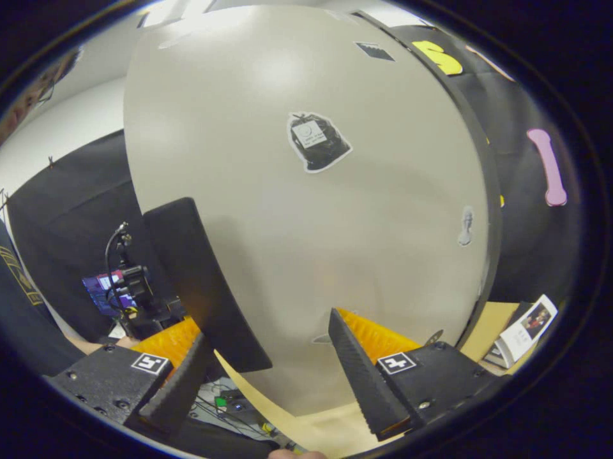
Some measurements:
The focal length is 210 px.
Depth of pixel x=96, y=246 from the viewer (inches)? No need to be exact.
27 in
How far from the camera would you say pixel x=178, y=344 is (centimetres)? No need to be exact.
8 cm
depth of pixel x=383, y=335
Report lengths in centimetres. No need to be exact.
10 cm
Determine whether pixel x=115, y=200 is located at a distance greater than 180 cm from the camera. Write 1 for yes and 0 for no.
0
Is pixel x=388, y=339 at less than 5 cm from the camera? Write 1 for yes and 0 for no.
0
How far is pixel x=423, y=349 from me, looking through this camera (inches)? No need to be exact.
3 in
